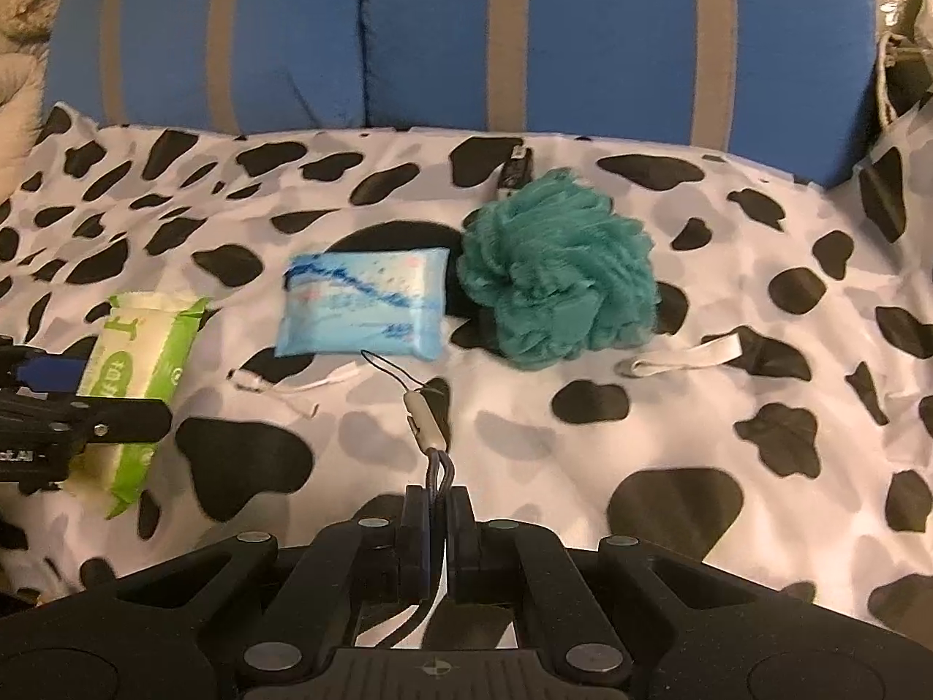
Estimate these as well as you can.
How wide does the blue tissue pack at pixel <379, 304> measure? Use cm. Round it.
7 cm
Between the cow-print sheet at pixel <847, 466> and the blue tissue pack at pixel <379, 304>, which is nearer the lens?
the cow-print sheet
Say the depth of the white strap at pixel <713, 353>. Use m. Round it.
0.34 m
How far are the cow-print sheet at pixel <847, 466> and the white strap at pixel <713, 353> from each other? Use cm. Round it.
12 cm
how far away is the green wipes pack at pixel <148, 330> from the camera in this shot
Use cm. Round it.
23 cm
